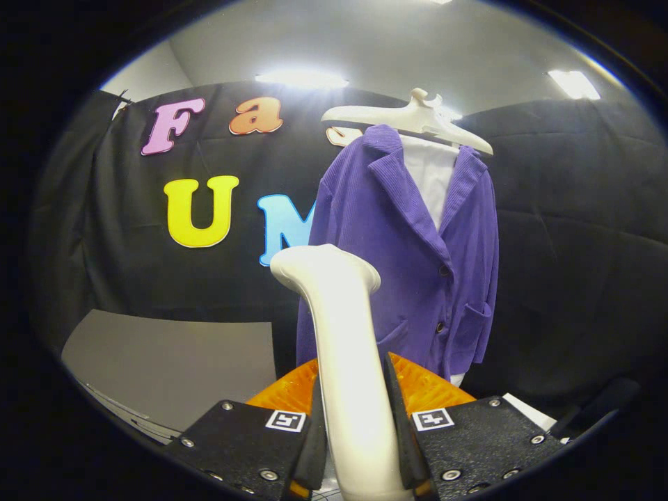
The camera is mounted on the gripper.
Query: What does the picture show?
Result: A gripper holds a smooth white object in front of a purple jacket on a white hanger, with colorful letters on a black curtain behind.
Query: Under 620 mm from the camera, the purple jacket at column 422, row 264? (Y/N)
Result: Y
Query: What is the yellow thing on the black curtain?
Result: A letter U
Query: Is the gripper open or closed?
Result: It is closed around a white object.
